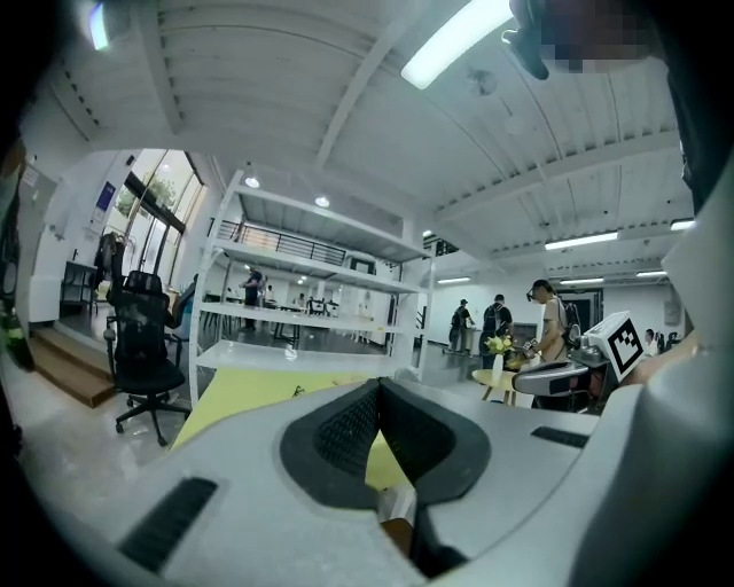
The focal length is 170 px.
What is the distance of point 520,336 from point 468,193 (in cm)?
392.9

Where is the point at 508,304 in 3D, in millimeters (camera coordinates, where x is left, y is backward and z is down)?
(-3703, -4100, 288)

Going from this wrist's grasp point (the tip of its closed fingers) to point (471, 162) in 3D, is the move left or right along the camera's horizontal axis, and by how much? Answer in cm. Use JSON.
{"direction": "right", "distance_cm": 109.4}

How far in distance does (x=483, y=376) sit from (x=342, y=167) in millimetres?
2716

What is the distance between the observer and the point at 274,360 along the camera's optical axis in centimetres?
124.5

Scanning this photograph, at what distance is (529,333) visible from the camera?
351.8 cm

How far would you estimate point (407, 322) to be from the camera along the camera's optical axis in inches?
86.54

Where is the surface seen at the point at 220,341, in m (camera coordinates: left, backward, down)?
(1.424, -1.279, 0.439)

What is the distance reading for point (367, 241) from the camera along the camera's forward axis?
5.708 feet

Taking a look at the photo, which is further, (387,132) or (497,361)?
(387,132)

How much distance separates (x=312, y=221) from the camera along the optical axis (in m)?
1.447

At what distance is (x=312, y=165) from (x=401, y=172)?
1.107m

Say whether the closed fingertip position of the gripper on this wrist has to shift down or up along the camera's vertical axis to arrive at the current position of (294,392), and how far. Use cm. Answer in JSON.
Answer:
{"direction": "down", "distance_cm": 35.3}

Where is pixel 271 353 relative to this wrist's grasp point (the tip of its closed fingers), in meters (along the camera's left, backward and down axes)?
(0.922, -1.261, 0.479)

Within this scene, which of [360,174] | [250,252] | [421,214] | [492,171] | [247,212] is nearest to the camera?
[250,252]

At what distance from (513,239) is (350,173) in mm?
3268

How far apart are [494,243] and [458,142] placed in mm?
2646

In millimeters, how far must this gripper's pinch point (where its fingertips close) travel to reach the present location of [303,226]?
1749

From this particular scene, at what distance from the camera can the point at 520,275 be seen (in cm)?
391.3

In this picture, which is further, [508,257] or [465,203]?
[508,257]

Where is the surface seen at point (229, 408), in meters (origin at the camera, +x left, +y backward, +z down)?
(0.454, -0.394, 0.362)

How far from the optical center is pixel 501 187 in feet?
5.395

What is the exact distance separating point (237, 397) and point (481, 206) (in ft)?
9.493

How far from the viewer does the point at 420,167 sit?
181.1cm

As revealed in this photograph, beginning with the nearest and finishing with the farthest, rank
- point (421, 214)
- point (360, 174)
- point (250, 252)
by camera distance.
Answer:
point (250, 252) → point (360, 174) → point (421, 214)

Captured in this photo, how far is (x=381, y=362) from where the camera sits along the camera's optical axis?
182.1 cm

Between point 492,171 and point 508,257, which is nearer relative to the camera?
point 492,171
